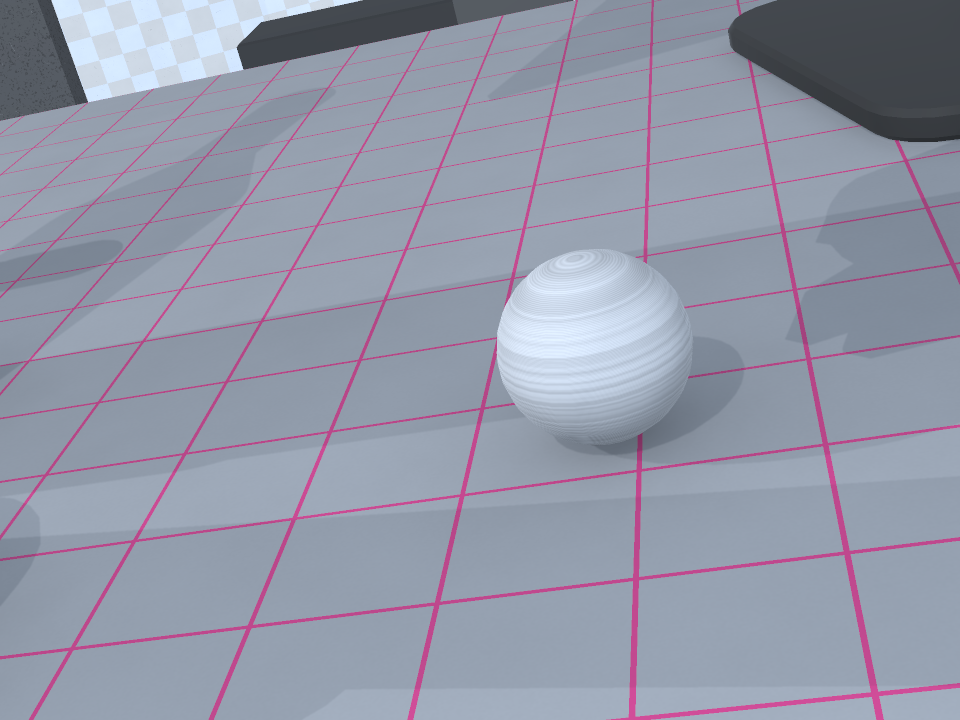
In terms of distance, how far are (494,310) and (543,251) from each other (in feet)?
0.119

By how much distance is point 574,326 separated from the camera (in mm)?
271

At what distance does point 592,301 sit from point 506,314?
0.020m

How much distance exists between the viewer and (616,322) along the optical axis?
27.0 centimetres

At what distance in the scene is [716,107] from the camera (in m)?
0.477

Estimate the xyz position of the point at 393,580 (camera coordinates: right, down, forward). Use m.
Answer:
(-0.016, 0.041, 0.267)

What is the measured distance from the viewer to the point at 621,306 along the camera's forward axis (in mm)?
271

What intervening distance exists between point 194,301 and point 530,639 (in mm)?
218

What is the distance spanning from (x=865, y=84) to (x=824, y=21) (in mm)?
81

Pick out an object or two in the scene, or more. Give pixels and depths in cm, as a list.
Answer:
- ball (594, 346): 27.0 cm

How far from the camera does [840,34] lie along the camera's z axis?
484 mm

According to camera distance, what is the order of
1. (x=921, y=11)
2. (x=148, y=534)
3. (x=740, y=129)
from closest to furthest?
(x=148, y=534) → (x=740, y=129) → (x=921, y=11)

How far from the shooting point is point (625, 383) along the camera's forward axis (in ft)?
0.891

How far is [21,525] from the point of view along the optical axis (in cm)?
32.2

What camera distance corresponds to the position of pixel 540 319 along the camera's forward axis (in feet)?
0.899

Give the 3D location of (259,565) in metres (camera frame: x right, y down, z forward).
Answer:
(-0.044, 0.041, 0.283)

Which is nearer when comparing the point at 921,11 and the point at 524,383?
the point at 524,383

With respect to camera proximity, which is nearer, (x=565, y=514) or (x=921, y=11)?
(x=565, y=514)
